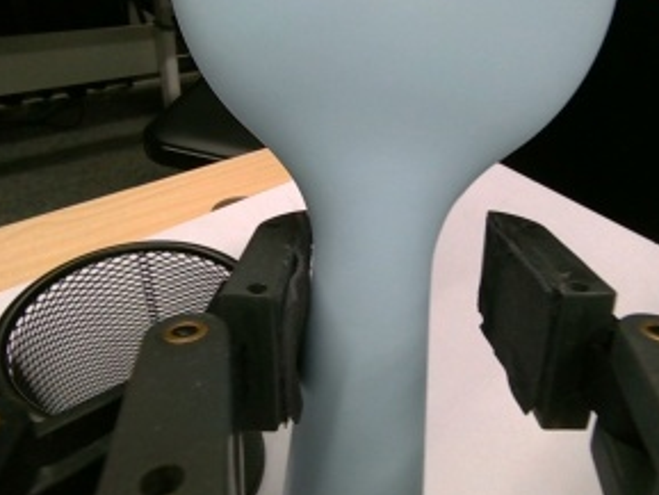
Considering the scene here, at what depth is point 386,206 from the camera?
81 millimetres

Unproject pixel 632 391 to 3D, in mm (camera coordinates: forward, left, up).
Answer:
(61, -40, -19)

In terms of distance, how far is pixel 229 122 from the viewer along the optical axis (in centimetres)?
100.5

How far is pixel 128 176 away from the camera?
1.600 meters

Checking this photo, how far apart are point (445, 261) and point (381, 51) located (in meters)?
0.314

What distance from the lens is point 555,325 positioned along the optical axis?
0.238 ft

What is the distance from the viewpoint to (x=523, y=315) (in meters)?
0.082

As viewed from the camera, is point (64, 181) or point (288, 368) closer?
point (288, 368)

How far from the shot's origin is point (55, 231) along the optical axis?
39.4cm

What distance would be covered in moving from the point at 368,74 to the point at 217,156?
0.883 m

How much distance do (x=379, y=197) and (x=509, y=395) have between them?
239mm

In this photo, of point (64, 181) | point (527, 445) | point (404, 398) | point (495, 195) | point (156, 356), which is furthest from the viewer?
point (64, 181)

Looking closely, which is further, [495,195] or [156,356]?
[495,195]

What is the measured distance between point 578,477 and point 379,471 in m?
0.208

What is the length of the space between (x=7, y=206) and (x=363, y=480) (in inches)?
63.67

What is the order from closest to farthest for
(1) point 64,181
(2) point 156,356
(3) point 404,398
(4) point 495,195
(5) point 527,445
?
(2) point 156,356 → (3) point 404,398 → (5) point 527,445 → (4) point 495,195 → (1) point 64,181

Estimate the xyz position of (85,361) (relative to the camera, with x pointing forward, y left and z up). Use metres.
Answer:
(0.210, 0.100, -0.047)

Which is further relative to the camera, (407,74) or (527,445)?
(527,445)

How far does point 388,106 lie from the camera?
0.242 ft

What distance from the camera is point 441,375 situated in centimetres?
28.7

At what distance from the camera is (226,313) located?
0.242 feet

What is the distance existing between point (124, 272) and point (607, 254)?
1.208ft

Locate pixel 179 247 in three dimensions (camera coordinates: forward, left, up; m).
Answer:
(0.208, 0.061, 0.000)
